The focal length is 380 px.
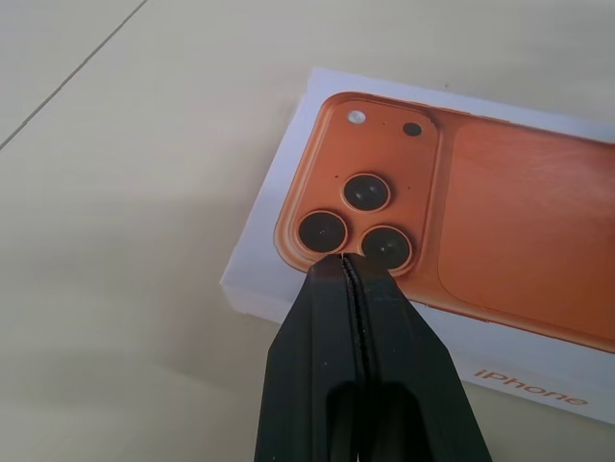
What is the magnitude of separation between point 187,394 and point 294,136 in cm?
9.3

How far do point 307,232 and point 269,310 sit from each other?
0.027 meters

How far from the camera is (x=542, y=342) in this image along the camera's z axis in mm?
101

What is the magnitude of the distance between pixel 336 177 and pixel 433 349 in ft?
0.243

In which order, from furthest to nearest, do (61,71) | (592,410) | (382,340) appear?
(61,71)
(592,410)
(382,340)

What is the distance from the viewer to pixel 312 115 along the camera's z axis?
0.459 ft

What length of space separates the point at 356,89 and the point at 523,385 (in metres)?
0.114

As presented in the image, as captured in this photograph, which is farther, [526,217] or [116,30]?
[116,30]

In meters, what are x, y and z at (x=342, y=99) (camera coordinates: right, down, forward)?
(0.013, -0.049, 0.141)

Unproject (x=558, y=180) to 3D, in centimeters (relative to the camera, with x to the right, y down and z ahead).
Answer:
(8.4, -1.7, 12.6)

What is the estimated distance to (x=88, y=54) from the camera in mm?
214

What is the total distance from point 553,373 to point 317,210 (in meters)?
0.078

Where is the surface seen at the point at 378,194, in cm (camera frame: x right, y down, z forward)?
(2.3, -1.2, 12.4)

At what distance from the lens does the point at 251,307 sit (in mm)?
122

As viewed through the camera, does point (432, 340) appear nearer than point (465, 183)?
Yes

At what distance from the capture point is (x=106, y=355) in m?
0.127

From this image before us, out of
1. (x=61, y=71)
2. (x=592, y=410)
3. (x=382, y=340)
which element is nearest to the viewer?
(x=382, y=340)

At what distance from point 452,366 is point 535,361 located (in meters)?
0.053

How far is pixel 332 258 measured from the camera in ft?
0.299

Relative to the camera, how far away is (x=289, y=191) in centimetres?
12.3

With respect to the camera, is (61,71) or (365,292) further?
(61,71)

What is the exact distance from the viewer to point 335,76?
147 mm

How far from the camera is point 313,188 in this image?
0.124 metres
